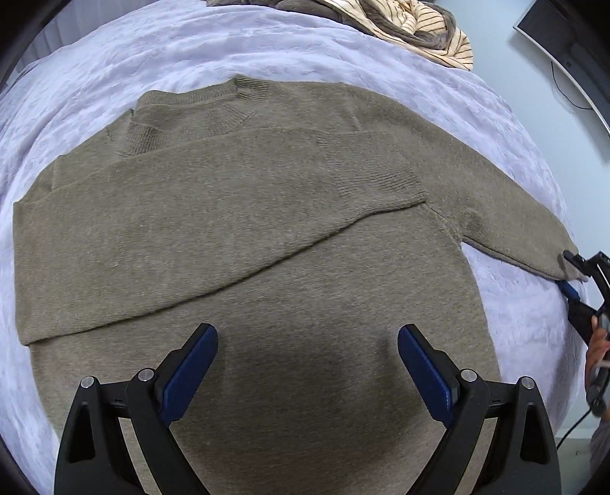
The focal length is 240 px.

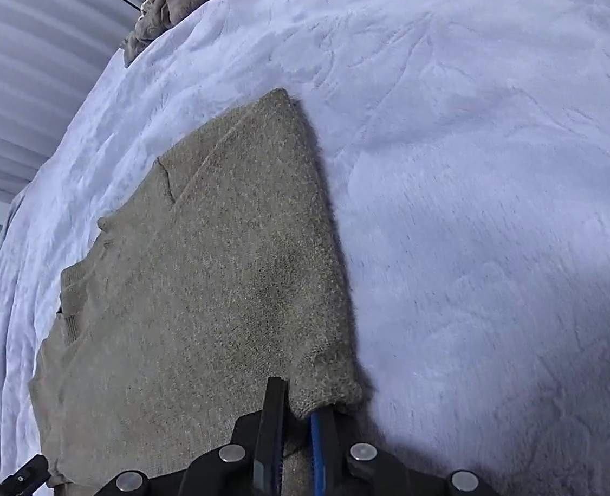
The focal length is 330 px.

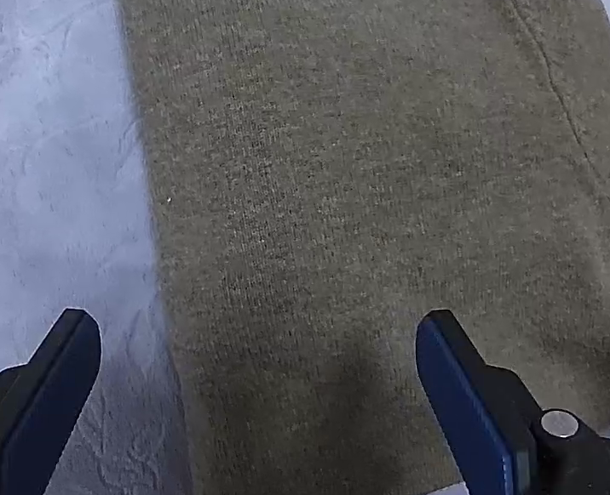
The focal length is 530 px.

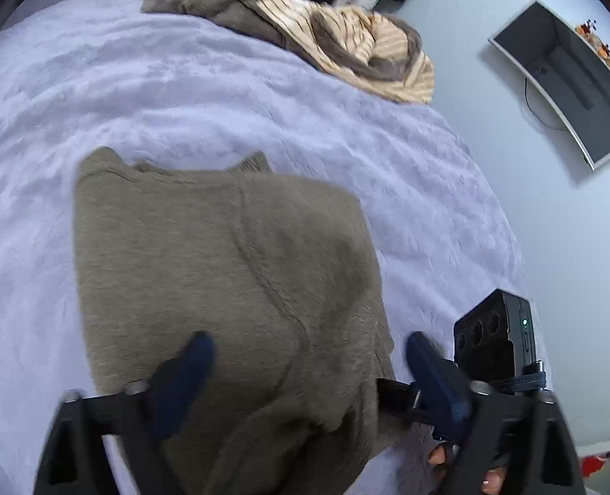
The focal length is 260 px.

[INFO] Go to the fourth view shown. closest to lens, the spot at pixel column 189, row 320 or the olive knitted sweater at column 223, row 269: The spot at pixel column 189, row 320
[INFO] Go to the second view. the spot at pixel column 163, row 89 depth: 30.1 centimeters
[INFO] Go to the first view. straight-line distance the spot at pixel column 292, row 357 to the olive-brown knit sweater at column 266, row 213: 9.2 centimeters
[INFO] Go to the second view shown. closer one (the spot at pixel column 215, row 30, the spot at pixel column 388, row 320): The spot at pixel column 388, row 320
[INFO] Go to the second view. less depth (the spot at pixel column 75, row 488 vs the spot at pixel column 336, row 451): The spot at pixel column 336, row 451
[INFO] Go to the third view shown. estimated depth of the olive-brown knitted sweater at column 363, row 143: 17.6 centimeters
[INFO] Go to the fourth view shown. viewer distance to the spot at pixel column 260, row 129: 24.6 centimeters
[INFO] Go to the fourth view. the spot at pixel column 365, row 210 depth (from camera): 26.9 centimeters
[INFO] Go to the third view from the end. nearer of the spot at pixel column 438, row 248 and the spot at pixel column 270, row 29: The spot at pixel column 438, row 248
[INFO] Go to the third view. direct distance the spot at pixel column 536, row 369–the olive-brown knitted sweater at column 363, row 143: 11.7 centimeters
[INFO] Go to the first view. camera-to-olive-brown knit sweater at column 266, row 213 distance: 15.1 centimeters
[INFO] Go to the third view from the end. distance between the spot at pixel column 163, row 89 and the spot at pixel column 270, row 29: 14.3 centimeters
